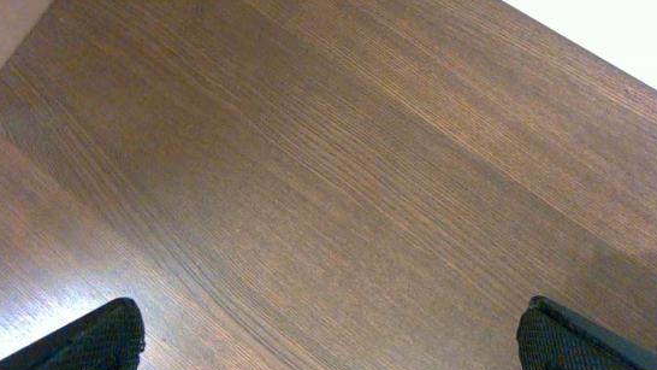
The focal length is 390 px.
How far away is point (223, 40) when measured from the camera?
423 mm

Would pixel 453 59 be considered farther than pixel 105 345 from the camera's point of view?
Yes

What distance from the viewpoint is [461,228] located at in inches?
14.45

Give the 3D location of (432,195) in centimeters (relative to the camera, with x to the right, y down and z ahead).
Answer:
(10.0, 1.0, 37.4)

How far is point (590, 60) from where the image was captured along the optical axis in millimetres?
369

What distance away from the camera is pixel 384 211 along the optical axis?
378 millimetres

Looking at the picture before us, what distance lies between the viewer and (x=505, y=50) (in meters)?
0.381

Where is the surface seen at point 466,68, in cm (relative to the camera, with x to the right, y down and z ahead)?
(13.8, -11.7, 38.5)

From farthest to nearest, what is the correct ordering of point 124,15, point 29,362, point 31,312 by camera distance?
point 124,15 > point 31,312 > point 29,362

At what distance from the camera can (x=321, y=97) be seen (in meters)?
0.401

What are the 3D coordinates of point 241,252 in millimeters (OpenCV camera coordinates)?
(-86, 67, 392)

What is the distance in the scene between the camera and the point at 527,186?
36.3 centimetres

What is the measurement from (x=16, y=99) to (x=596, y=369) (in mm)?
569

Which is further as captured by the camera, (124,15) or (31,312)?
(124,15)

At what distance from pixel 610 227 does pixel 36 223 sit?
578 millimetres

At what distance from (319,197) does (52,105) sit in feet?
1.055

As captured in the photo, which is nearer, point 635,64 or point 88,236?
point 635,64

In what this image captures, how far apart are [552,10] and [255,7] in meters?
0.301

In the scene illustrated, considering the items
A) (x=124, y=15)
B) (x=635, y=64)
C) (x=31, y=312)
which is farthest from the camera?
(x=124, y=15)

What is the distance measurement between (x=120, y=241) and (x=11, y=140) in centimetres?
18.0

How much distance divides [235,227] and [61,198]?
0.648 feet

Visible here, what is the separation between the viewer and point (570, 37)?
37.4 cm

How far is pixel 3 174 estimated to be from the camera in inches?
17.23
